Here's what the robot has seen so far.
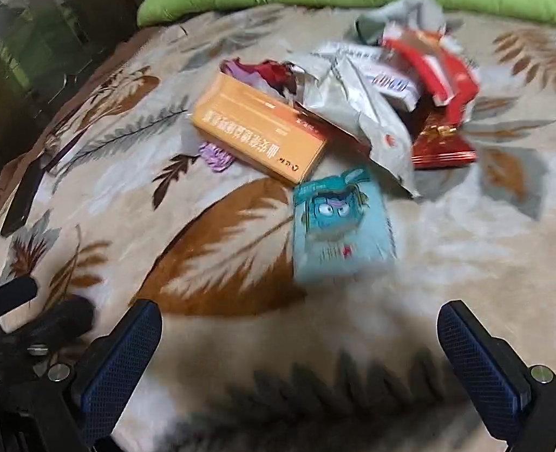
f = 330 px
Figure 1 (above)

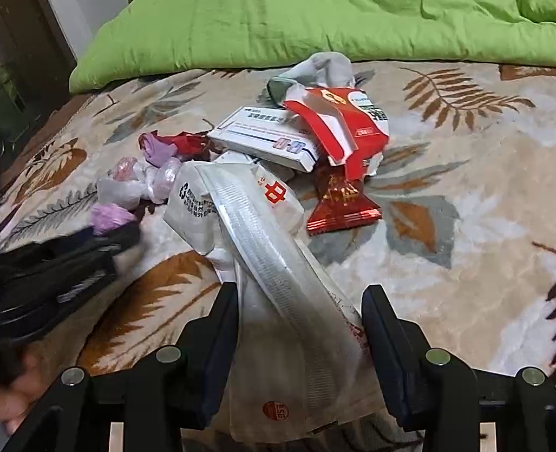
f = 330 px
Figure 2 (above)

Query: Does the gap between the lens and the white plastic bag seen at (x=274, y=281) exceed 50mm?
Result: yes
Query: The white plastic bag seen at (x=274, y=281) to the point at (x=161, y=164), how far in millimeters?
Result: approximately 247mm
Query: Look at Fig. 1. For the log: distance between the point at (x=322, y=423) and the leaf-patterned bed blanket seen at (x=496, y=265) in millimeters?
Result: approximately 127mm
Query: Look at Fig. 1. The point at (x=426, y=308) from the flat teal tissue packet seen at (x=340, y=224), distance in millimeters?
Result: approximately 66mm
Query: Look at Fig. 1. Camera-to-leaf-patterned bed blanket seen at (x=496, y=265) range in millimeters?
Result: approximately 158mm
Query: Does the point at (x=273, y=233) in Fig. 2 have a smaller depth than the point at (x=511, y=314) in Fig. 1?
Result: yes
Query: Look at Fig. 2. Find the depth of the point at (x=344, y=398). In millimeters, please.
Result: approximately 102mm
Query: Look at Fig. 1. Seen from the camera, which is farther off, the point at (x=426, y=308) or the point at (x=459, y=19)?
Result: the point at (x=459, y=19)
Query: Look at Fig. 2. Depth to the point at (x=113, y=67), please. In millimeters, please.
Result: approximately 546mm
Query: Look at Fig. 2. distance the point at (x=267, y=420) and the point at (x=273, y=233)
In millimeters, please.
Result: approximately 67mm
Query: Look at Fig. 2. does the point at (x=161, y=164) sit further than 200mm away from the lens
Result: yes
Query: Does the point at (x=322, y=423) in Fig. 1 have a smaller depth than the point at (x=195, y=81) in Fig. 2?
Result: yes
